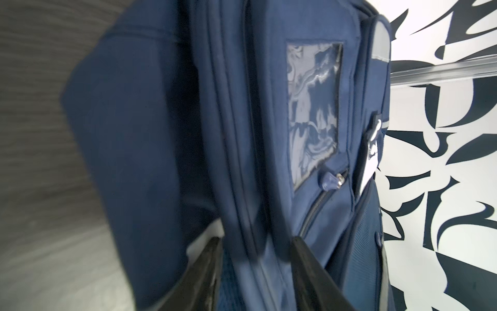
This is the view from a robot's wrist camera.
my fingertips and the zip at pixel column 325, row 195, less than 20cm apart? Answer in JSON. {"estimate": true}
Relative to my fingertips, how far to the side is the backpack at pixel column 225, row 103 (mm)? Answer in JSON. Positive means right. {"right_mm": -11}
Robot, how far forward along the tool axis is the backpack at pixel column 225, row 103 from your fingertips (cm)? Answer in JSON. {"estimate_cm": 0.9}
